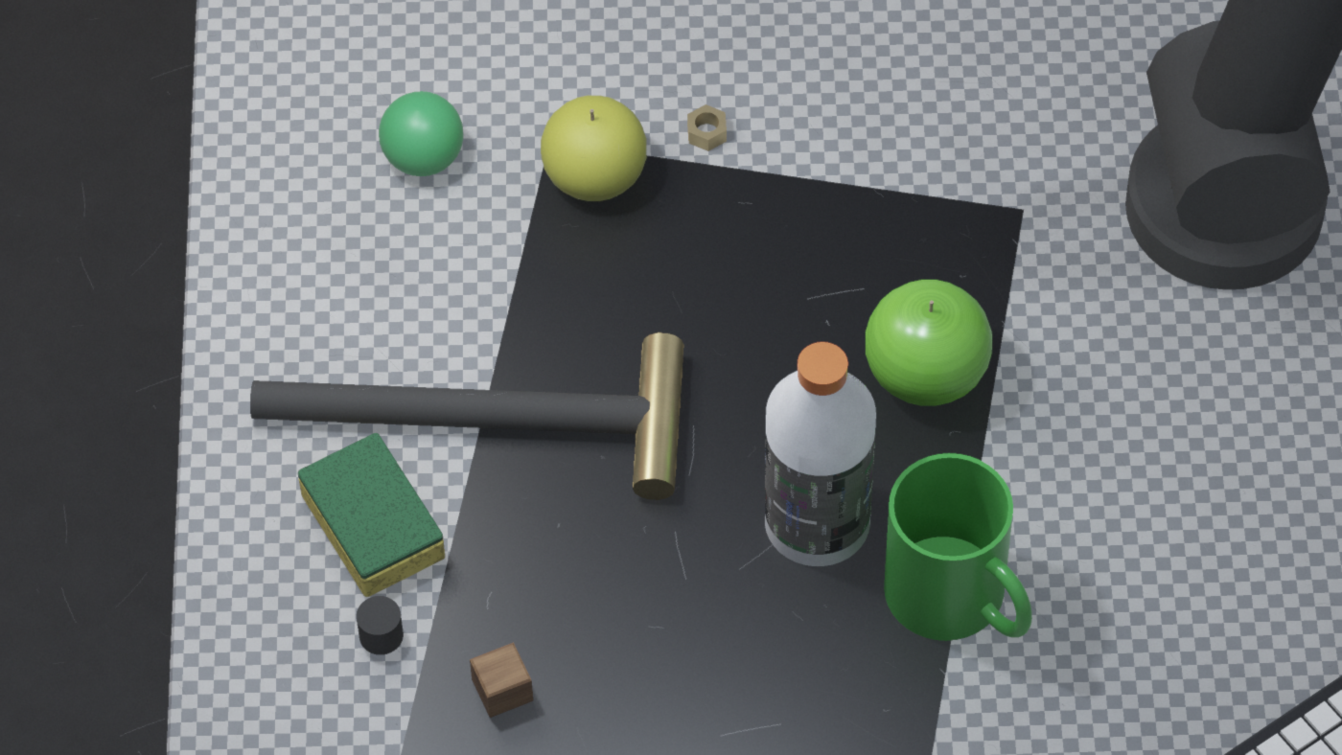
please estimate depth for the sponge at (371, 514) -> 2.71m
Report the depth value at the cap at (380, 625). -> 2.67m
What distance is the block at (501, 679) from the camera at? -> 2.64m
